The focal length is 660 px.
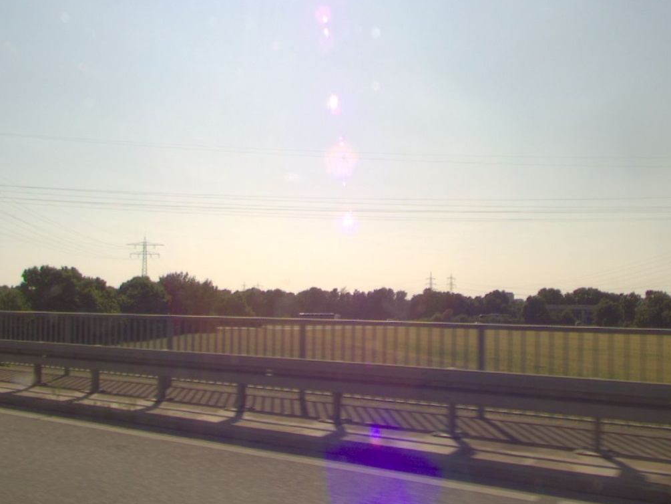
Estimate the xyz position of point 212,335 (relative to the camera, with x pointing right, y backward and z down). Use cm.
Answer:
(-171, -922, 113)

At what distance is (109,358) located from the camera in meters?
8.53

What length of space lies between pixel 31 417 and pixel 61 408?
0.44 m

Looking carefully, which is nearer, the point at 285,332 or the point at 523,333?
the point at 523,333

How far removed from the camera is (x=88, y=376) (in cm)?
1061

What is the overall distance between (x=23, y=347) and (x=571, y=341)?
24.5 feet

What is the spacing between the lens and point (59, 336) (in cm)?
1113

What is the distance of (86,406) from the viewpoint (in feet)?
25.9

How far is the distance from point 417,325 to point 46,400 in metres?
4.84

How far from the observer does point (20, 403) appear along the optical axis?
854 centimetres

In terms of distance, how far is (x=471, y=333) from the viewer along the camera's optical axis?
7.15 meters

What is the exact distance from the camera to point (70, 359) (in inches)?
348

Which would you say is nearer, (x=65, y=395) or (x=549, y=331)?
(x=549, y=331)

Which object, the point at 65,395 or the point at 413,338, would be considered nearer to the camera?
the point at 413,338

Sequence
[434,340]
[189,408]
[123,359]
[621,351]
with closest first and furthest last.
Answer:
1. [621,351]
2. [434,340]
3. [189,408]
4. [123,359]

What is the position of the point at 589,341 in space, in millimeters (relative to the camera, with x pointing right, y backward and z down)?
(2543, -6436, 861)

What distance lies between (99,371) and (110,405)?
1662 millimetres

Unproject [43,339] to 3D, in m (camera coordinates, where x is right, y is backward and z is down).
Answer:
(-4.99, -11.33, 1.46)

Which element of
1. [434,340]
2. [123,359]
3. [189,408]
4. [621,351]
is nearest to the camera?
[621,351]

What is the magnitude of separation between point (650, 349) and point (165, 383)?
5657 millimetres

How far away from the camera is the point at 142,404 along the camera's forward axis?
26.3 feet

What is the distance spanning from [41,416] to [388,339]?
13.7ft

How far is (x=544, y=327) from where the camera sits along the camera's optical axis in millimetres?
6727
